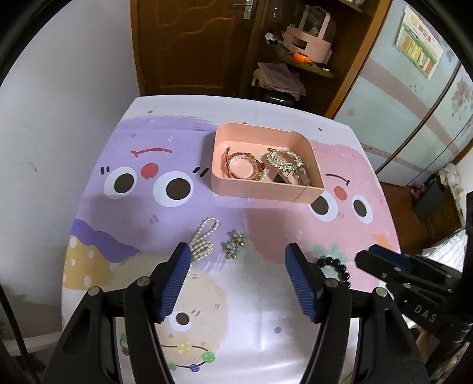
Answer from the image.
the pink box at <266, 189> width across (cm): 18.6
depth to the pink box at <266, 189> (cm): 26.4
